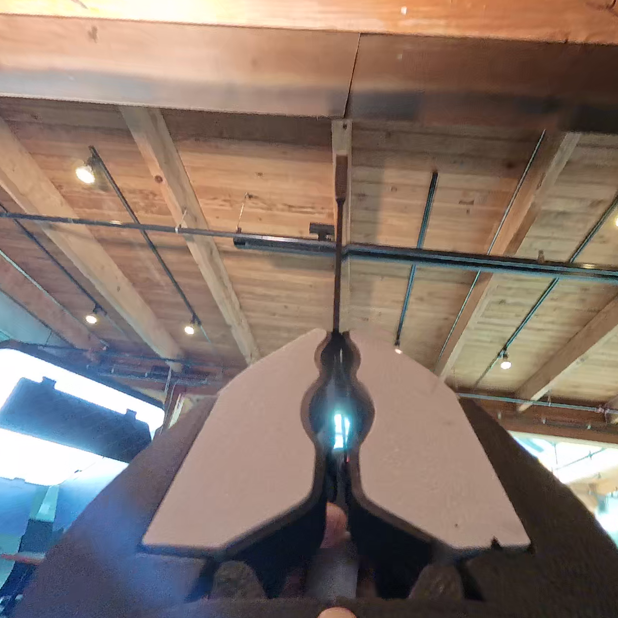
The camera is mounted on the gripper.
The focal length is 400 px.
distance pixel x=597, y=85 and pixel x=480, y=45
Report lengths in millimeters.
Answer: 460
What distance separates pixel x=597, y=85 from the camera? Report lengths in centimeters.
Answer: 142.5
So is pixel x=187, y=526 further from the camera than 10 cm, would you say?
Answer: no
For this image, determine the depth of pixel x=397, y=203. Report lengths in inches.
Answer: 121.3
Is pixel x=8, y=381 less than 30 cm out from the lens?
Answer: no
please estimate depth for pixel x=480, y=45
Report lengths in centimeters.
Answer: 163.5
